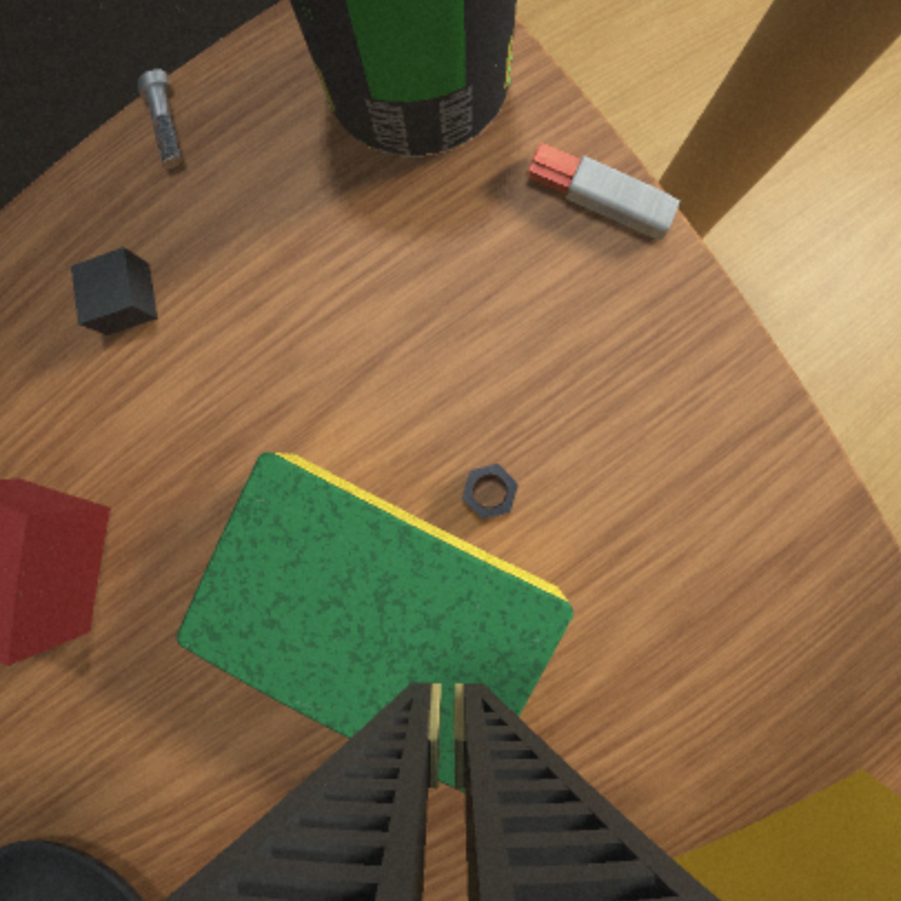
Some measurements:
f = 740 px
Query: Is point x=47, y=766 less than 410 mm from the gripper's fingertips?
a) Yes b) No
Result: a
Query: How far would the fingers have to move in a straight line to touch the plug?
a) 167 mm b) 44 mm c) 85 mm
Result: a
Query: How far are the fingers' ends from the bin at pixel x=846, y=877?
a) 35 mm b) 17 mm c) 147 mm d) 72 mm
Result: c
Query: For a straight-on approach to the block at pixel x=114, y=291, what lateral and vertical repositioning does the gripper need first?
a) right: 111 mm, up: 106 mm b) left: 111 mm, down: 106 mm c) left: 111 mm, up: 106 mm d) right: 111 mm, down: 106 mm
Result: c
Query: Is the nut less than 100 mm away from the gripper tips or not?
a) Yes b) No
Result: a
